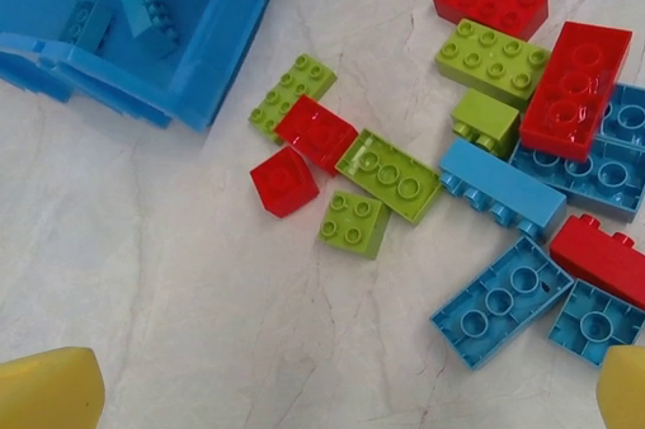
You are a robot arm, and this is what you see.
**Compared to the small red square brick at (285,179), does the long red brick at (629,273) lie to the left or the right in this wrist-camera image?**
right

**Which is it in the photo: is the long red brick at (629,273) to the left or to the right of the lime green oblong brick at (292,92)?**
right

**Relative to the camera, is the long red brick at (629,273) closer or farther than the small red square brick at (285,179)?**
closer

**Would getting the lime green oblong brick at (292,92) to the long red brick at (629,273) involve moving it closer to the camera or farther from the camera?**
closer

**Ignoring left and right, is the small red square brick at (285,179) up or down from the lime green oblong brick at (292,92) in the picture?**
down

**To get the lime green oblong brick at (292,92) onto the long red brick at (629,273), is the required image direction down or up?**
down

